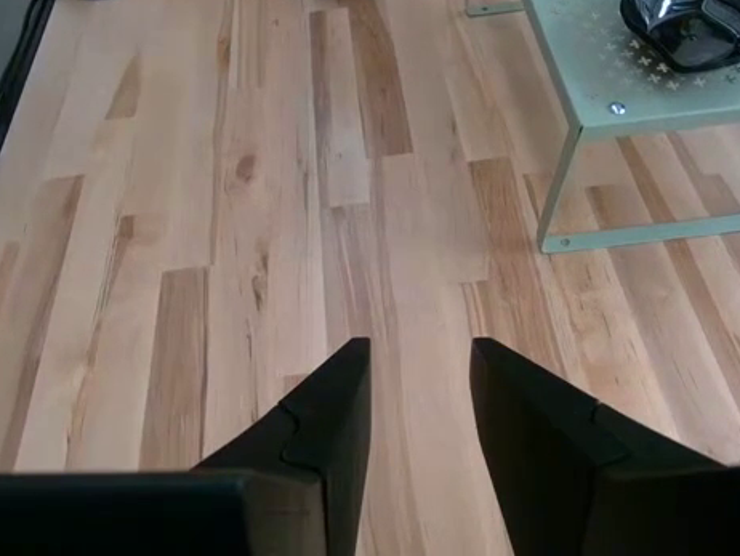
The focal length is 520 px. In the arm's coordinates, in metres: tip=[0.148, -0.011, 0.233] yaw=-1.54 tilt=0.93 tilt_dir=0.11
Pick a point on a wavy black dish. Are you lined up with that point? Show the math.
Wavy black dish: at (711, 21)
Spot straight below the gripper: (436, 512)
Error right in the image ≈ 0.166 m
Error up in the image ≈ 0.228 m
Image right, in the arm's axes = (cos(yaw), sin(yaw)) = (cos(-1.54), sin(-1.54)) = (0.031, -1.000)
Image up, in the arm's axes = (-sin(yaw), cos(yaw)) = (1.000, 0.031)
Move = error right · image right + error up · image up = 0.166 · (0.031, -1.000) + 0.228 · (1.000, 0.031) = (0.233, -0.159) m
Target = tip + move = (0.148, -0.011) + (0.233, -0.159) = (0.381, -0.170) m
Length of the move = √(0.233² + (-0.159)²) = 0.282 m
Lined up (within 0.02 m)? 0.282 ≥ 0.02, so no
